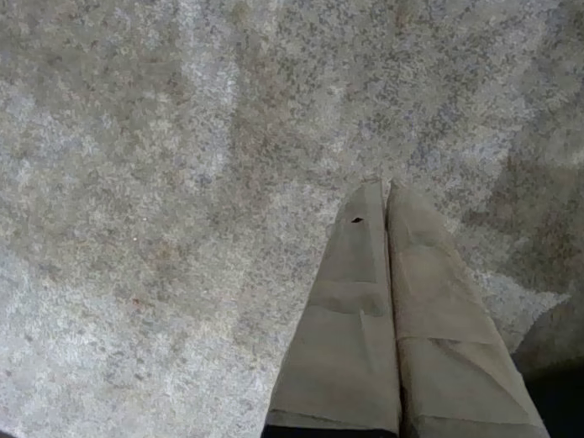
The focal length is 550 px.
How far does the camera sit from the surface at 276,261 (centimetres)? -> Around 47.4cm.
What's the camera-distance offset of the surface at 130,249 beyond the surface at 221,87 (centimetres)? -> Around 6.4cm.
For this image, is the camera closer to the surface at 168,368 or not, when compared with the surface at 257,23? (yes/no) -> No.
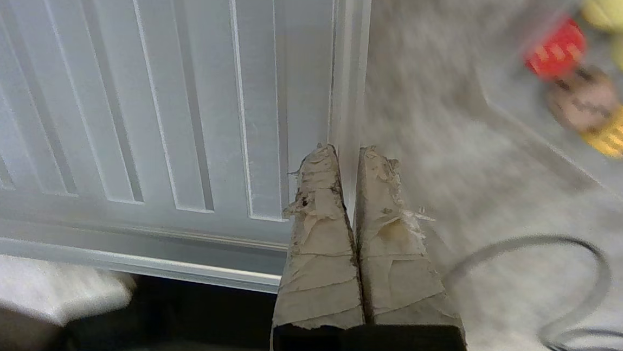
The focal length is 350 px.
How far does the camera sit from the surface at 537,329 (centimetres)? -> Around 67.3cm.
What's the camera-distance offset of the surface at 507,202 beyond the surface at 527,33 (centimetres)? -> Around 13.1cm.
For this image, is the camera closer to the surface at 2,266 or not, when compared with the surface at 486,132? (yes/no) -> No.
